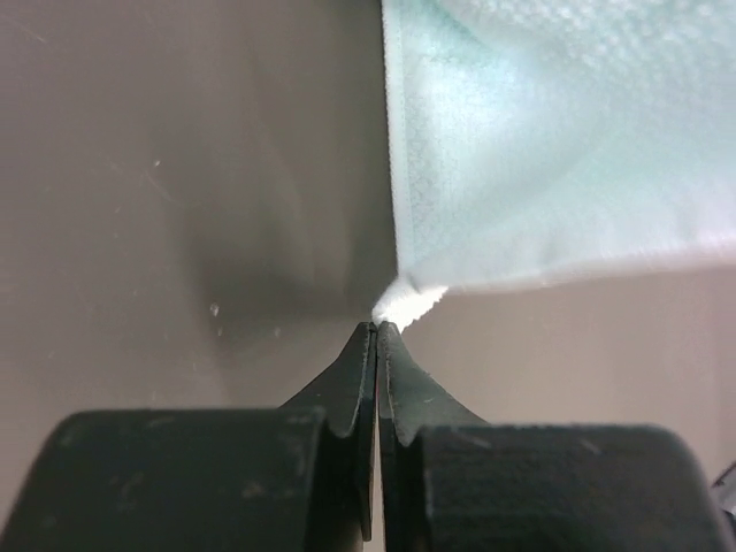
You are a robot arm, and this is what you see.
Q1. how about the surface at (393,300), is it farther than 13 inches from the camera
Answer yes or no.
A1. No.

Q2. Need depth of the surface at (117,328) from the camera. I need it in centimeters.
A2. Approx. 12.4 centimeters.

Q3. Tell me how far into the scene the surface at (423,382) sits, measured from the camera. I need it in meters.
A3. Approx. 0.094 meters.

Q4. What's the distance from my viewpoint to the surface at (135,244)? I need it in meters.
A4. Approx. 0.124 meters.

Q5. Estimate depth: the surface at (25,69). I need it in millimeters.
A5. Approx. 109 millimeters.

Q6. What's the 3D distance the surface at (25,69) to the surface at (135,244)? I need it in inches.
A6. Approx. 1.9 inches.

